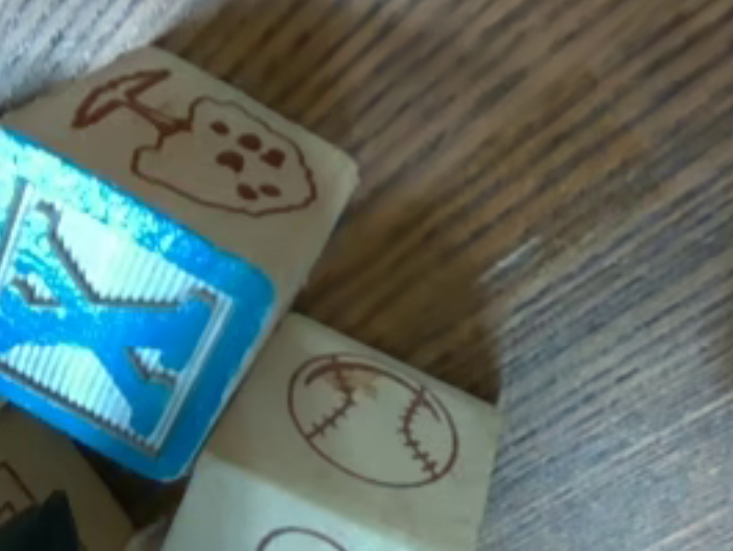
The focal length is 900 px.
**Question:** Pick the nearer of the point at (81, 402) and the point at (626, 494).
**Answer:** the point at (81, 402)

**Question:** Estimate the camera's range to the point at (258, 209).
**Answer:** roughly 9 cm

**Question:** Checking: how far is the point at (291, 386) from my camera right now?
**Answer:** roughly 10 cm

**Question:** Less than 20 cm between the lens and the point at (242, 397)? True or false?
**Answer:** true

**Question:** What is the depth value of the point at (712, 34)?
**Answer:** roughly 9 cm

